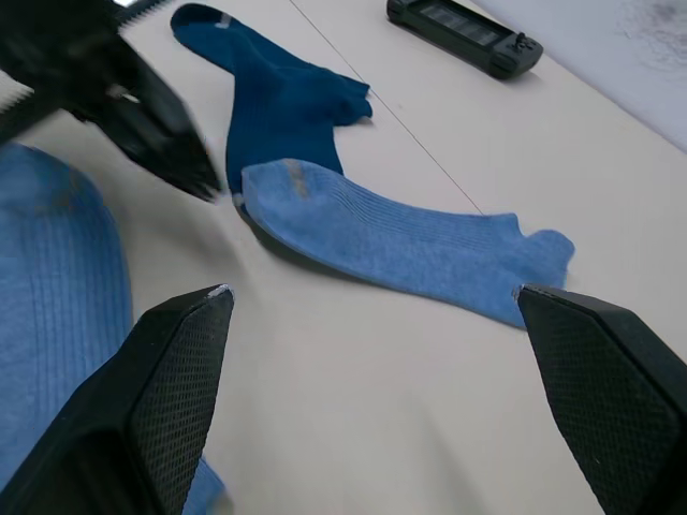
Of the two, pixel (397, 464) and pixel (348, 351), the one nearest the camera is pixel (397, 464).
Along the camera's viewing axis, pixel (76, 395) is 61 mm out.
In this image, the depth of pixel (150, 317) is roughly 75 mm.
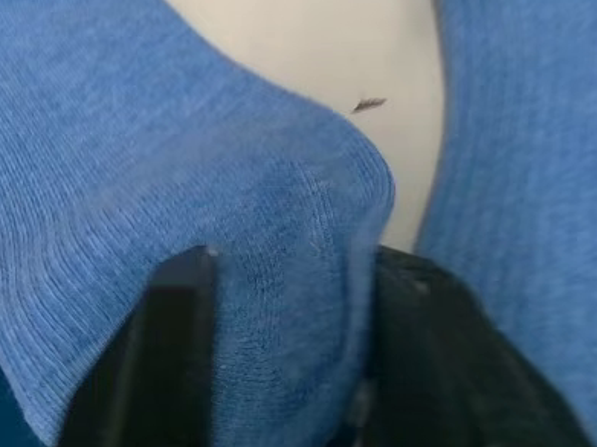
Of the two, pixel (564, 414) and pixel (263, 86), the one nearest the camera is pixel (564, 414).
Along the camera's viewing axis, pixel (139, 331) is 70 mm out.
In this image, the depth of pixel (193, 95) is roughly 134 mm.
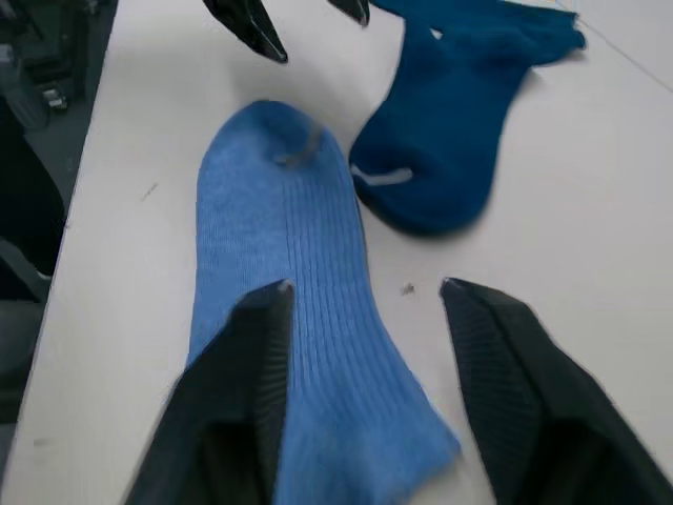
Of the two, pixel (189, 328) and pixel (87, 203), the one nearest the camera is pixel (189, 328).
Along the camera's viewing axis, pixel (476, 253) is 197 mm out.
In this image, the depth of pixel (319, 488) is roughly 131 mm.
